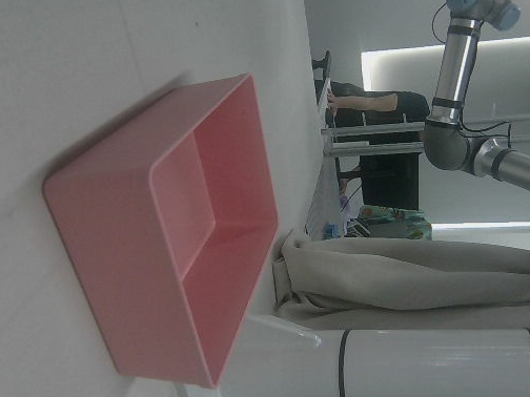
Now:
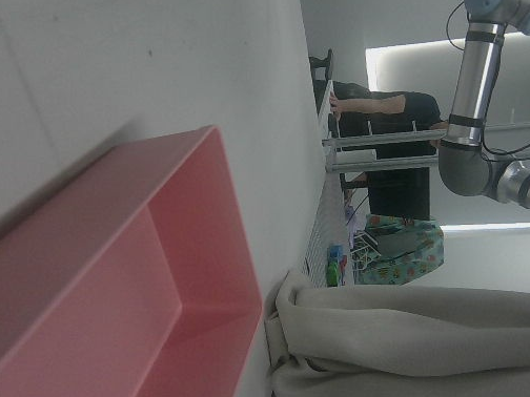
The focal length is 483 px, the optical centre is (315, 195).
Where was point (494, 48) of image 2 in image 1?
[472, 40]
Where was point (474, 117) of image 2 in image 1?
[454, 99]
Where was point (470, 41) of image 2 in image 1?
[451, 34]
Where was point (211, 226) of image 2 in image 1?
[243, 154]
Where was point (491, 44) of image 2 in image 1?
[469, 37]
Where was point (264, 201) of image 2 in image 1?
[273, 163]
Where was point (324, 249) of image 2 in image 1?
[321, 225]
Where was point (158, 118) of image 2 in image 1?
[201, 74]
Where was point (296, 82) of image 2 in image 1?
[299, 69]
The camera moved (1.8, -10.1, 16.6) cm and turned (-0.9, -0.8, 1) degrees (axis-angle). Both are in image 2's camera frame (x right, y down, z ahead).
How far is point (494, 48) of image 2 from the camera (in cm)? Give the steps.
In image 1: (472, 40)
Lens distortion: small
Corrected for the turn = (472, 40) rotated by (0.9, 0.8, -1) degrees = (478, 28)
Shift in y = 28 - 48 = -20 px
Pixels from centre = 28 - 195 = -167 px
Depth = (focal length * move down - pixels from centre * move ahead) / shift = (483 * (-10.1) - (-167) * 16.6) / (-20) = (-4878.3 - (-2772.2)) / (-20) = -2106.1 / (-20) = 105.3 cm
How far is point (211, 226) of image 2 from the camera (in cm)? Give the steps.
In image 1: (243, 154)
Lens distortion: small
Corrected for the turn = (243, 154) rotated by (0.9, 0.8, -1) degrees = (249, 148)
Shift in y = 148 - 226 = -78 px
Pixels from centre = 148 - 195 = -47 px
Depth = (focal length * move down - pixels from centre * move ahead) / shift = (483 * (-10.1) - (-47) * 16.6) / (-78) = (-4878.3 - (-780.2)) / (-78) = -4098.1 / (-78) = 52.5 cm
